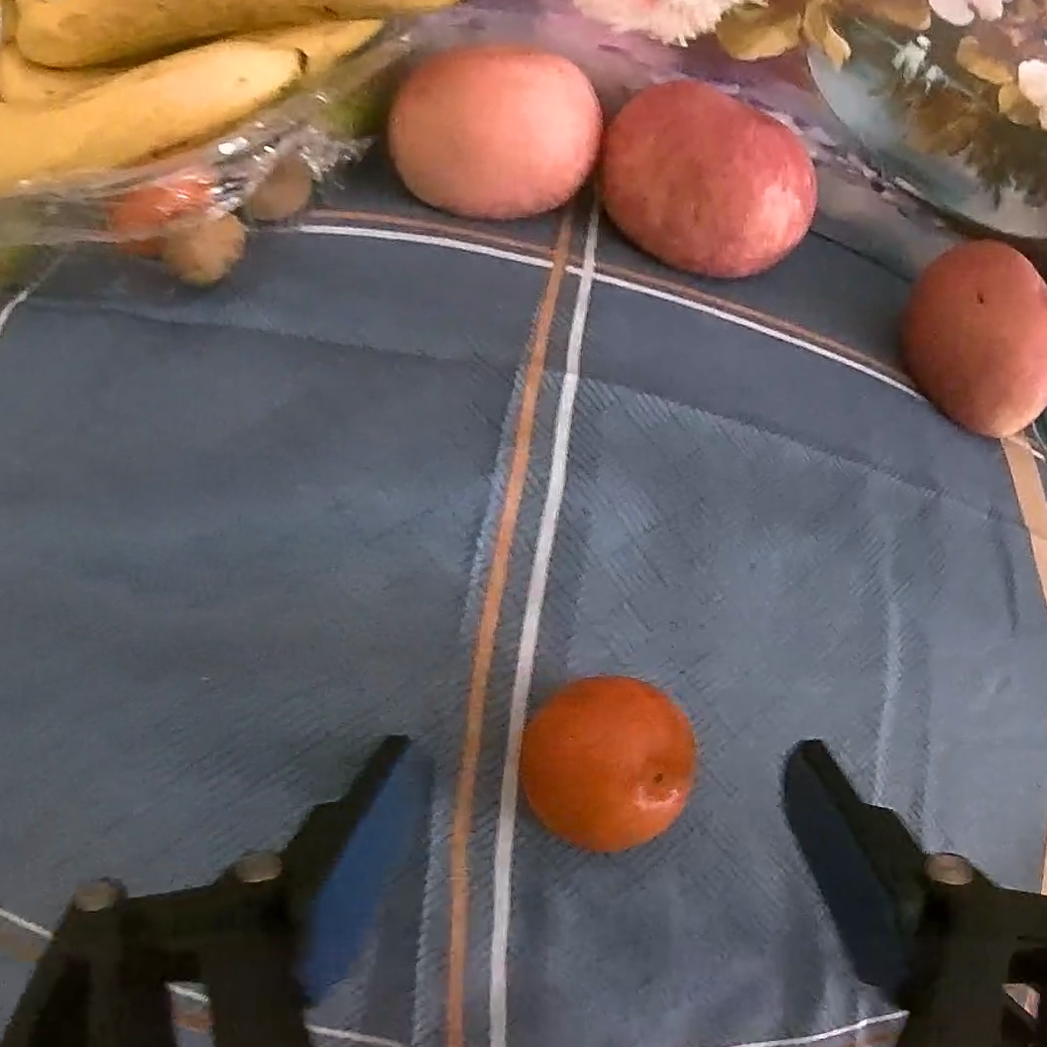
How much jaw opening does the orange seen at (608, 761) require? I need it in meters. Close to 0.035 m.
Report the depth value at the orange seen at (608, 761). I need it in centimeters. That's 11.0 cm.
